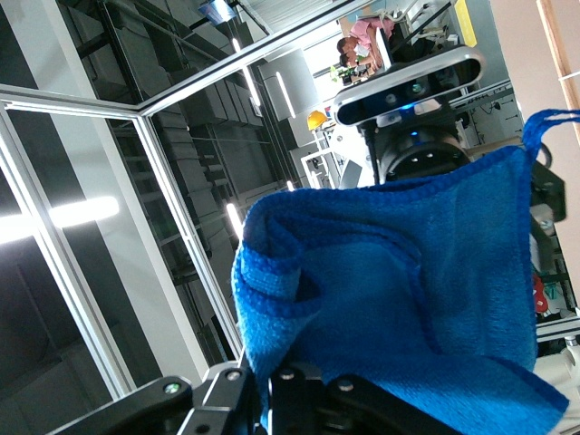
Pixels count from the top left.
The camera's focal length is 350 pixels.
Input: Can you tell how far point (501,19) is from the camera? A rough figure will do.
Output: 93 cm
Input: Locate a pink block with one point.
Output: No pink block visible
